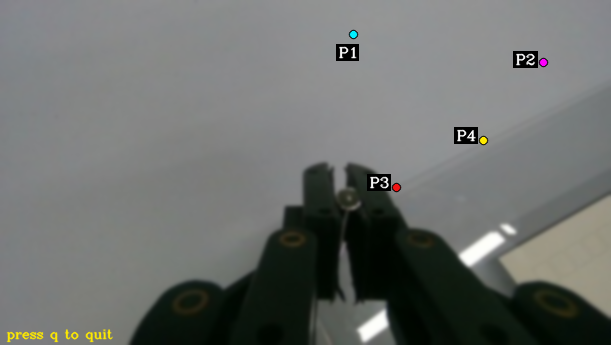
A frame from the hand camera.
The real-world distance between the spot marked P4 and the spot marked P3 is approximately 59 millimetres.
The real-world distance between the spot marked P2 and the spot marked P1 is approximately 120 millimetres.
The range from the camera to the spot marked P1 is 176 millimetres.
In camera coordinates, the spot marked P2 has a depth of 190 millimetres.
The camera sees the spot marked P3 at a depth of 151 millimetres.
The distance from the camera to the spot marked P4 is 167 millimetres.
